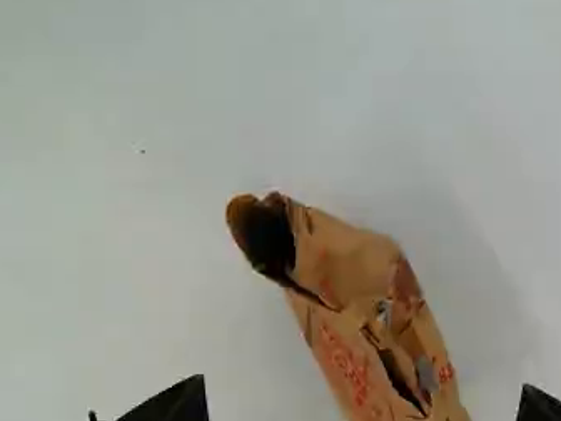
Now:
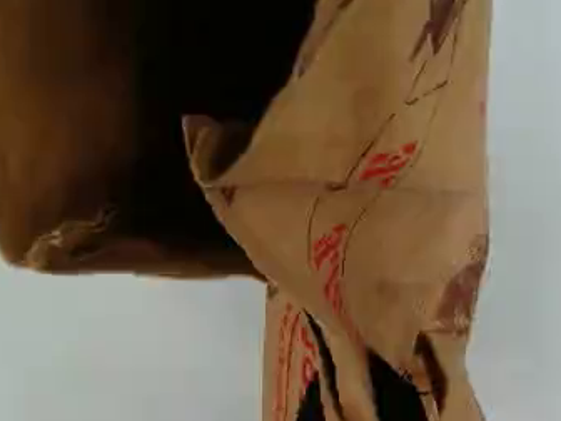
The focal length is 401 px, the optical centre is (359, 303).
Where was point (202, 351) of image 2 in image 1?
[276, 392]
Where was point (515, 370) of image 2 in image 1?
[541, 328]
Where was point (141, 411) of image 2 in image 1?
out of view
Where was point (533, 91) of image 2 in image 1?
[471, 96]
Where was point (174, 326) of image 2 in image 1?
[248, 378]
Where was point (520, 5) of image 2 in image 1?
[436, 37]
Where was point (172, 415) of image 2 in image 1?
out of view
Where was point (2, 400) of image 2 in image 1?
out of view
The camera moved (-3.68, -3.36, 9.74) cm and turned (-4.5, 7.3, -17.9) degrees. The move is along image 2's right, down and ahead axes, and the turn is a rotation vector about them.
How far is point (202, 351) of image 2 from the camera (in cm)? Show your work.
Same point in image 1: (276, 392)
Lens distortion: small
Without the rotation = (276, 392) rotated by (4.5, -7.3, 17.9) degrees = (204, 324)
Parallax in y = 324 - 351 = -27 px
Pixels from centre = 324 - 303 = 21 px
Depth = (focal length × move down - pixels from centre × move ahead) / parallax = (401 × (-3.36) - 21 × 9.74) / (-27) = (-1347.36 - 204.54) / (-27) = -1551.9 / (-27) = 57.5 cm
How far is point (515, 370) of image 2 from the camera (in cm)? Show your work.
Same point in image 1: (541, 328)
Lens distortion: small
Without the rotation = (541, 328) rotated by (4.5, -7.3, 17.9) degrees = (472, 341)
Parallax in x = 472 - 515 = -43 px
Pixels from centre = 472 - 359 = 113 px
Depth = (focal length × move right - pixels from centre × move ahead) / parallax = (401 × (-3.68) - 113 × 9.74) / (-43) = (-1475.68 - 1100.62) / (-43) = -2576.3 / (-43) = 59.9 cm
